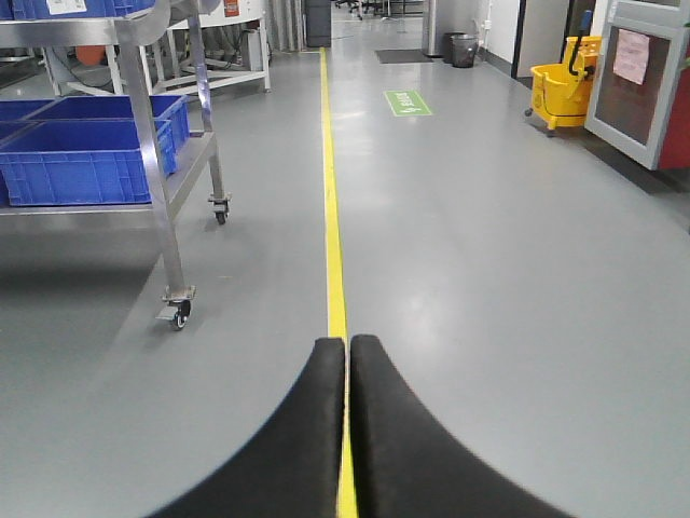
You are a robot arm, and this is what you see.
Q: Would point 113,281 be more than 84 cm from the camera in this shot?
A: yes
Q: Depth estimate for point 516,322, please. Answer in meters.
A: 1.650 m
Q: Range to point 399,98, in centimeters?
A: 419.5 cm
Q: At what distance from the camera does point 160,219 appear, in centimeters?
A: 153.2 cm
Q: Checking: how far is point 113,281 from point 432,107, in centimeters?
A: 274.0 cm
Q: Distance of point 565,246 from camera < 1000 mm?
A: no
